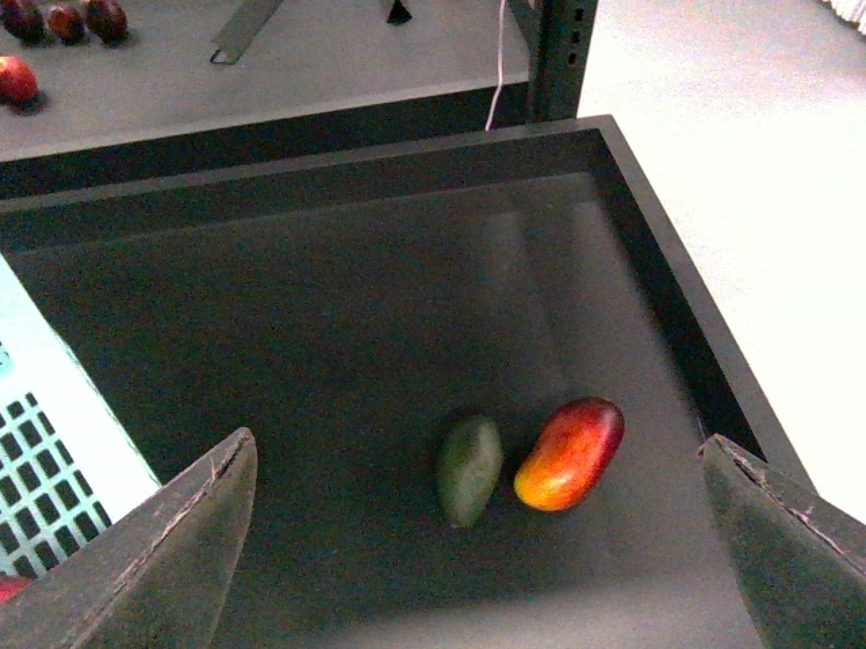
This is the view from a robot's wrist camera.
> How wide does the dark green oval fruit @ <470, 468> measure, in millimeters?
51mm.
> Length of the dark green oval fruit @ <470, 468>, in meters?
0.093m.
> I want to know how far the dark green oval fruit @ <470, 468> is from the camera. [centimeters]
43.6cm.
